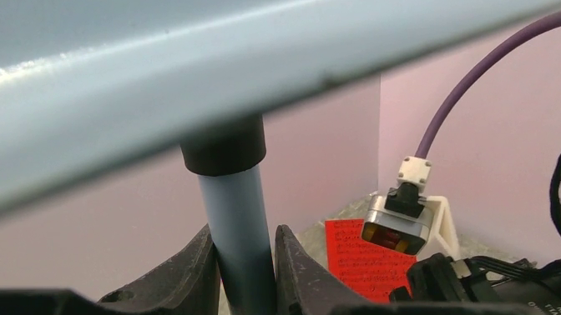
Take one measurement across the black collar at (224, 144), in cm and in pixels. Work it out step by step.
Real span ≈ 1.3 cm
Edge pixels: (219, 128), (234, 173)
Span in pixels = √((234 − 219)² + (173 − 128)²) = 47 px
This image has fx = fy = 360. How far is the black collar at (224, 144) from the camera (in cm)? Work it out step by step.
Depth = focal length × real span / span in pixels = 360 × 1.3 / 47 = 10.0 cm
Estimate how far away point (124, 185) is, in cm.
52.5
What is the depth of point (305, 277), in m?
0.090
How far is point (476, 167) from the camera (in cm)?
67.0
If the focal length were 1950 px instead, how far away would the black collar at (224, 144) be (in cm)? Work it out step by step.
Depth = focal length × real span / span in pixels = 1950 × 1.3 / 47 = 53.9 cm
